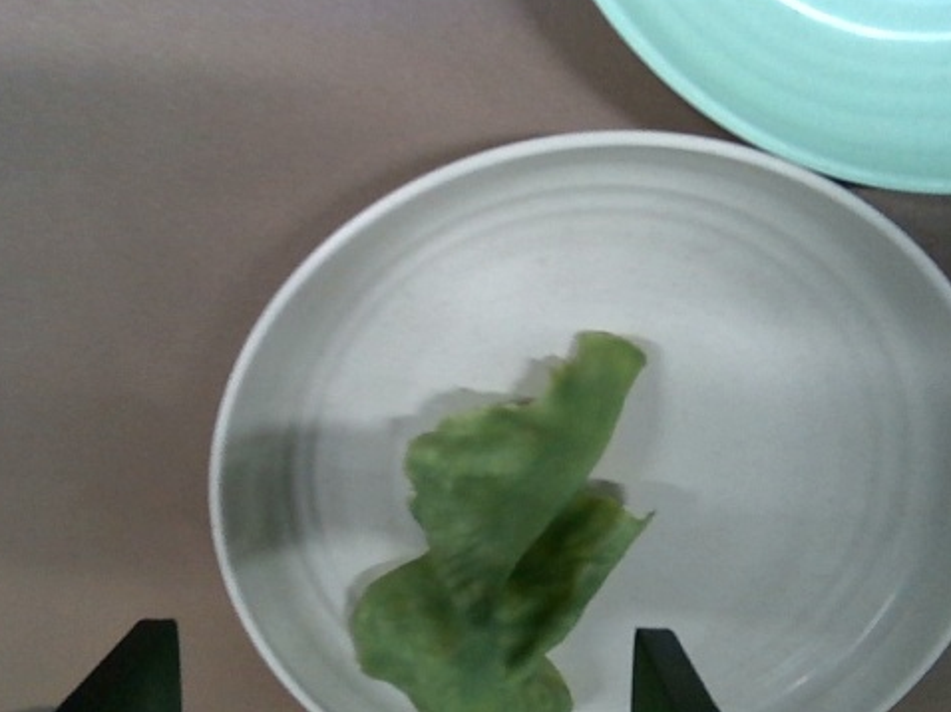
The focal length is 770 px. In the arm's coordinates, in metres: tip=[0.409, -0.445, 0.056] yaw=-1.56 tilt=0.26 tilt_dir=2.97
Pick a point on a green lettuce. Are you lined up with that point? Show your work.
Green lettuce: pixel (456, 627)
Spot straight below the gripper: (428, 521)
Offset right in the picture ~ 0.010 m
Offset up in the picture ~ -0.010 m
Picture right, in the arm's axes = (cos(yaw), sin(yaw)) = (cos(-1.56), sin(-1.56)) = (0.011, -1.000)
Picture up, in the arm's axes = (-sin(yaw), cos(yaw)) = (1.000, 0.011)
Move = offset right * picture right + offset up * picture up = 0.010 * (0.011, -1.000) + (-0.010) * (1.000, 0.011) = (-0.010, -0.010) m
Target = tip + move = (0.409, -0.445) + (-0.010, -0.010) = (0.399, -0.455) m
Distance to move = sqrt((-0.010)**2 + (-0.010)**2) = 0.014 m
Lined up (within 0.02 m)? 0.014 < 0.02, so yes
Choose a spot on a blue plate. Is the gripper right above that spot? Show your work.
Blue plate: pixel (884, 36)
Spot straight below the gripper: (428, 521)
Offset right in the picture ~ 0.104 m
Offset up in the picture ~ 0.124 m
Picture right, in the arm's axes = (cos(yaw), sin(yaw)) = (cos(-1.56), sin(-1.56)) = (0.011, -1.000)
Picture up, in the arm's axes = (-sin(yaw), cos(yaw)) = (1.000, 0.011)
Move = offset right * picture right + offset up * picture up = 0.104 * (0.011, -1.000) + 0.124 * (1.000, 0.011) = (0.125, -0.103) m
Target = tip + move = (0.409, -0.445) + (0.125, -0.103) = (0.534, -0.548) m
Distance to move = sqrt(0.125**2 + (-0.103)**2) = 0.162 m
Lined up (within 0.02 m)? 0.162 >= 0.02, so no
